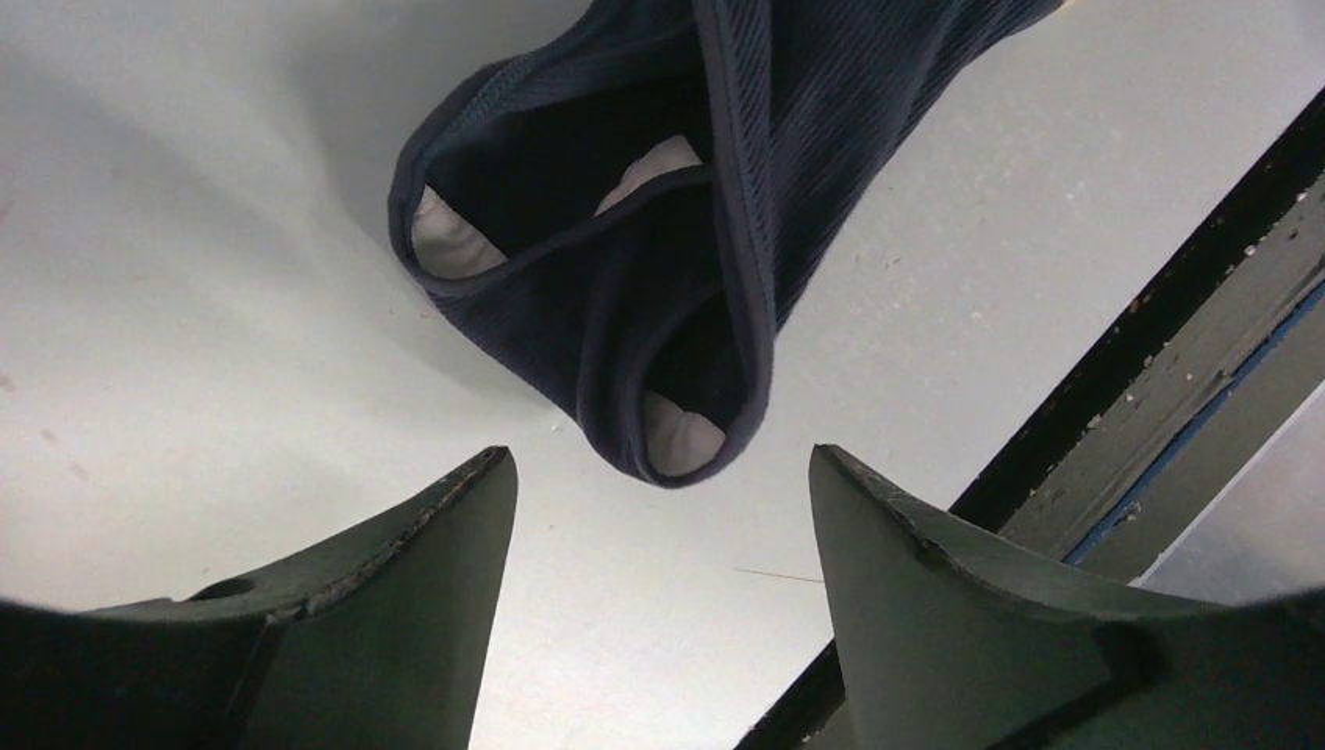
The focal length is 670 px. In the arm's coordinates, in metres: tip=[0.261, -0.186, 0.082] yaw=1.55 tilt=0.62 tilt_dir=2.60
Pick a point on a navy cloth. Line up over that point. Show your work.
Navy cloth: pixel (636, 300)
Where the gripper would land: (607, 392)
Error right in the picture ≈ 0.010 m
Error up in the picture ≈ 0.024 m
Picture right, in the arm's axes = (cos(yaw), sin(yaw)) = (cos(1.55), sin(1.55)) = (0.021, 1.000)
Picture up, in the arm's axes = (-sin(yaw), cos(yaw)) = (-1.000, 0.021)
Move = error right × picture right + error up × picture up = 0.010 × (0.021, 1.000) + 0.024 × (-1.000, 0.021) = (-0.024, 0.011) m
Goal = tip + move = (0.261, -0.186) + (-0.024, 0.011) = (0.237, -0.175) m
Length of the move = √((-0.024)² + 0.011²) = 0.026 m
Lined up already (within 0.02 m)? 0.026 ≥ 0.02, so no
